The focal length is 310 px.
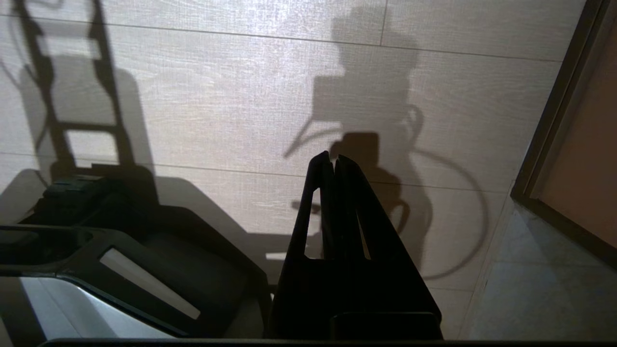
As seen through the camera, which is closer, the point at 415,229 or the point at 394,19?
the point at 394,19

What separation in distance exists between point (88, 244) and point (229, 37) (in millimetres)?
297

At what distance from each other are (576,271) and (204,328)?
0.64 m

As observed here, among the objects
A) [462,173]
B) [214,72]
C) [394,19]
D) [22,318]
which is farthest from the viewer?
[462,173]

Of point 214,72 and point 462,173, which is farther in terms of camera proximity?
point 462,173

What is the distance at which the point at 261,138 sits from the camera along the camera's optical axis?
1.537 feet

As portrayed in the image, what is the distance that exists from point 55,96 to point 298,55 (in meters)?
0.36

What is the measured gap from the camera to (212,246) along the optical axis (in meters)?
0.54

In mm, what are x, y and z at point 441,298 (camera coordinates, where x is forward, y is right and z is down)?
(575, 242, 227)

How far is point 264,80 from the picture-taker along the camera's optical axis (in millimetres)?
437

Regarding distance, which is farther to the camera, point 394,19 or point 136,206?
point 136,206

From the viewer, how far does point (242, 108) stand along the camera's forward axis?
0.45 meters

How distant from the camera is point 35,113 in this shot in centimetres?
45.9

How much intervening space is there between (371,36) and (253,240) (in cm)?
36.7

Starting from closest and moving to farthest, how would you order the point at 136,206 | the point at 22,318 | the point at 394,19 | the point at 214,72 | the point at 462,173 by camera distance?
the point at 22,318
the point at 394,19
the point at 214,72
the point at 462,173
the point at 136,206

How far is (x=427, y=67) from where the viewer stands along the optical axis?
426 mm

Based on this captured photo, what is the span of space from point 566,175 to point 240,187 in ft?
1.52

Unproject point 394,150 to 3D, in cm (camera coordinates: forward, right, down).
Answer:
(47.0, 12.6, -3.8)

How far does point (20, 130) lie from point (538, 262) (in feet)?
2.87

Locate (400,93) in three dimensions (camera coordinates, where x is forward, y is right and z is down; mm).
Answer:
(440, 127, -115)

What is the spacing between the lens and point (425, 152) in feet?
1.54

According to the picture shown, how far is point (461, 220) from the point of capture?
0.51m

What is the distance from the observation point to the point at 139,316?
28.6 cm
